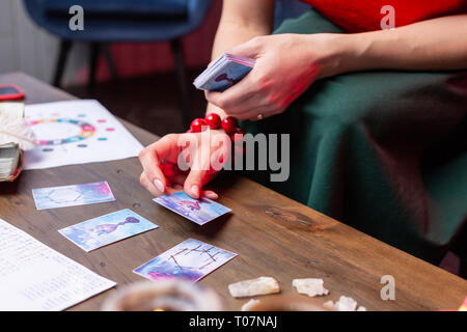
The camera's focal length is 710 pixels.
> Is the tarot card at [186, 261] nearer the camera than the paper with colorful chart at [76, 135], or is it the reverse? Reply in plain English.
That's the tarot card.
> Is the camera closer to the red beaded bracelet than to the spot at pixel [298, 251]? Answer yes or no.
no
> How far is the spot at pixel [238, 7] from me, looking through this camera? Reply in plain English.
The depth is 1.294 metres.
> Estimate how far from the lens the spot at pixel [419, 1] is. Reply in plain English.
Depth: 1.136 metres.
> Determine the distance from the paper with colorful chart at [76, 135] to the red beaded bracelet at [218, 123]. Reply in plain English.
~0.254 metres
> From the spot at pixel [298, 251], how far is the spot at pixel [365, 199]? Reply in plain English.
It comes to 0.270 metres.
